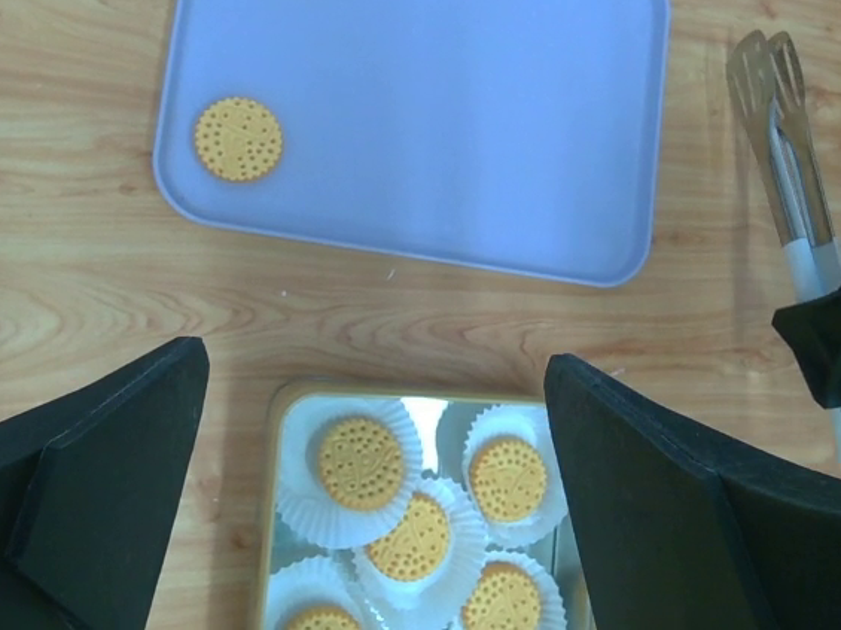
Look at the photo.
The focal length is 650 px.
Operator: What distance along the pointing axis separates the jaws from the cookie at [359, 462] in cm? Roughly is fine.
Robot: 7 cm
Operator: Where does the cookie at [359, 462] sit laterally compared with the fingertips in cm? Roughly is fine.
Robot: Left 1 cm
